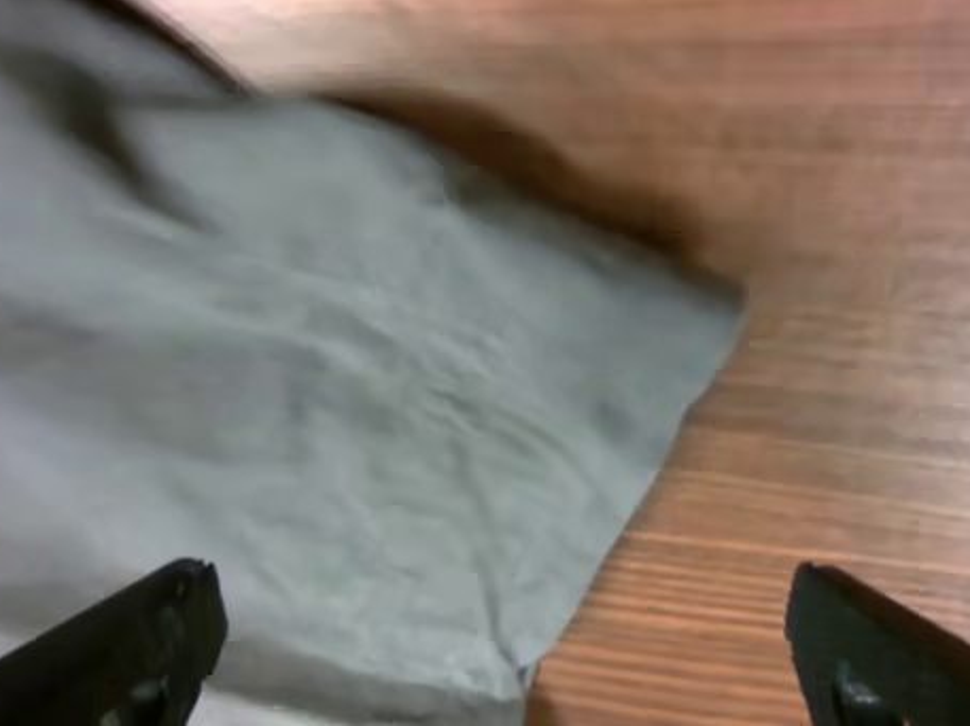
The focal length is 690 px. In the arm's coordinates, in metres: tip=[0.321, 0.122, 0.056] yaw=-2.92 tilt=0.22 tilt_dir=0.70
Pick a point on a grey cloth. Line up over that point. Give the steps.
Grey cloth: pixel (226, 342)
Going straight down, the gripper lands at: (568, 346)
Offset right in the image ≈ -0.088 m
Offset up in the image ≈ -0.012 m
Image right, in the arm's axes = (cos(yaw), sin(yaw)) = (cos(-2.92), sin(-2.92)) = (-0.976, -0.220)
Image up, in the arm's axes = (-sin(yaw), cos(yaw)) = (0.220, -0.976)
Move = offset right × image right + offset up × image up = -0.088 × (-0.976, -0.220) + (-0.012) × (0.220, -0.976) = (0.083, 0.031) m
New position = tip + move = (0.321, 0.122) + (0.083, 0.031) = (0.404, 0.153) m
Length of the move = √(0.083² + 0.031²) = 0.089 m
Lined up before moving (within 0.02 m)? 0.089 ≥ 0.02, so no
